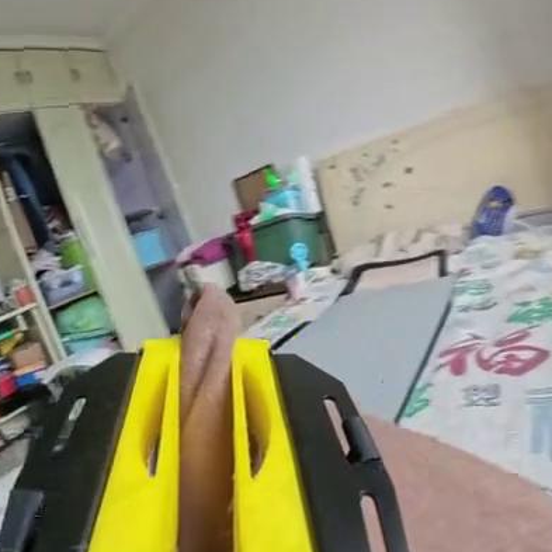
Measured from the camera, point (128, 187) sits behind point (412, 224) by 1.41 m.
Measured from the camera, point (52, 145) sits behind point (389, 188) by 0.50 m.
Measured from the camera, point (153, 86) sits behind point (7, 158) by 0.78 m.
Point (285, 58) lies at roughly 3.32 m from the camera.
